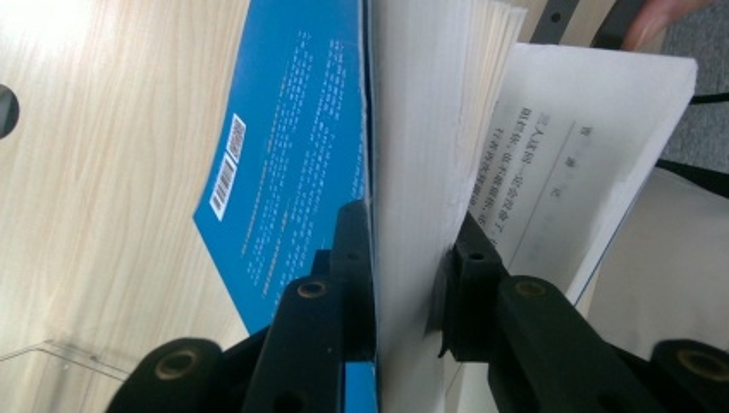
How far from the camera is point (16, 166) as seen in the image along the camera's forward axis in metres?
0.32

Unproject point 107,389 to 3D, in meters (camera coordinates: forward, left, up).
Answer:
(0.309, 0.215, -0.153)

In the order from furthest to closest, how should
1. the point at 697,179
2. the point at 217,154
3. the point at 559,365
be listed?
1. the point at 697,179
2. the point at 217,154
3. the point at 559,365

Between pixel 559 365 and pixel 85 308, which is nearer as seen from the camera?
pixel 559 365

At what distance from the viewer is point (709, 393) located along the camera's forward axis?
5.1 centimetres

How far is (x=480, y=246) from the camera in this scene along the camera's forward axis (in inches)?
3.27

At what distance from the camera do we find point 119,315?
1.013ft

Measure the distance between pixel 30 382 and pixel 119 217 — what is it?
6.34 inches

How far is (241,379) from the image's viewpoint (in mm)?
64

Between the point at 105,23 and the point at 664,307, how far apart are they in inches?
21.85

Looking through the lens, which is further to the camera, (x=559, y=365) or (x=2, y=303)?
(x=2, y=303)

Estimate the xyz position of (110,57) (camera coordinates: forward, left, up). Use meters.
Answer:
(0.312, 0.215, 0.126)

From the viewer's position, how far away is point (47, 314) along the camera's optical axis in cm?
31.5

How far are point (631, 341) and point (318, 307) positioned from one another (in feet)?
1.34

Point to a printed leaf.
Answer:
(559,162)

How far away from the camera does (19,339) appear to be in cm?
31.6

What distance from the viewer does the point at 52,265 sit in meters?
0.32

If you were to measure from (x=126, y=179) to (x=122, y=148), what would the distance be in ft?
0.09

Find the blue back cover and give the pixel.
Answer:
(293, 162)
